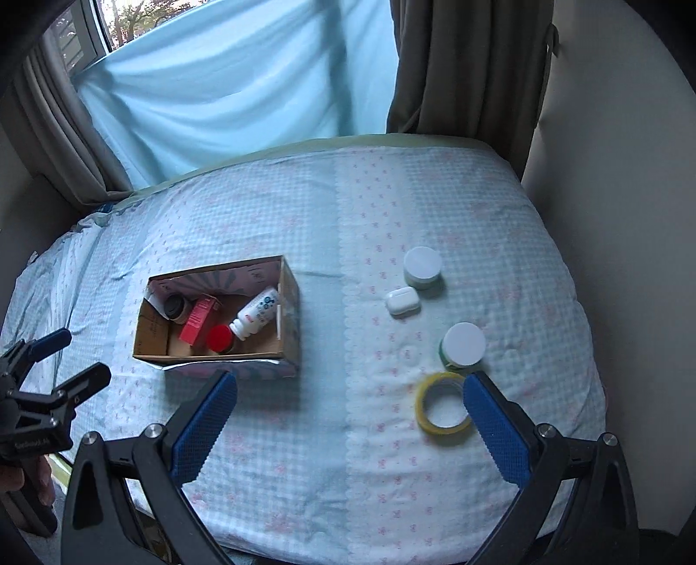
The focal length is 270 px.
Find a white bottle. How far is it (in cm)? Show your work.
Location: (259, 310)
Edge pixels: (248, 304), (266, 324)
Apparent size = √((266 − 248)² + (324 − 304)²) = 27 px
True size ≈ 4.7 cm
Depth = focal length × true size ÷ apparent size = 270 × 4.7 ÷ 27 = 47.0 cm
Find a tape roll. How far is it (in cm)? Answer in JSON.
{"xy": [436, 379], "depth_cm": 37.4}
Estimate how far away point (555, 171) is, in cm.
56.8
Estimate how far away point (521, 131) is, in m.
0.60
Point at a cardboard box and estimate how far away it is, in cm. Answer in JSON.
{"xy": [235, 283], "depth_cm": 46.8}
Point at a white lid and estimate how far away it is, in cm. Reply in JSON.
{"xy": [465, 340], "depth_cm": 37.8}
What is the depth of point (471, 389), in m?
0.10
